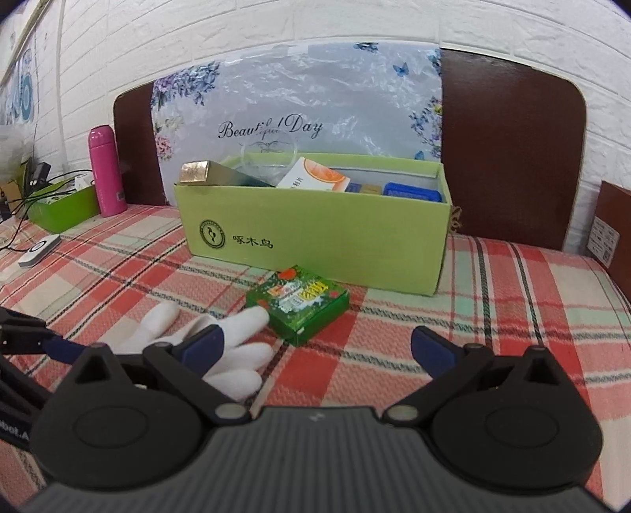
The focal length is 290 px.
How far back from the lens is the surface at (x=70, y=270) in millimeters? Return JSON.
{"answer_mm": 308}
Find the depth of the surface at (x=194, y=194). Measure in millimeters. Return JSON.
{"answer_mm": 283}
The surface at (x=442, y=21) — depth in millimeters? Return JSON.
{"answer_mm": 262}
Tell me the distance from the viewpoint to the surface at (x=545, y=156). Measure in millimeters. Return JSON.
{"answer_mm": 275}
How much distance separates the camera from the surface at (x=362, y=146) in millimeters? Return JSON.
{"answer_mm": 361}
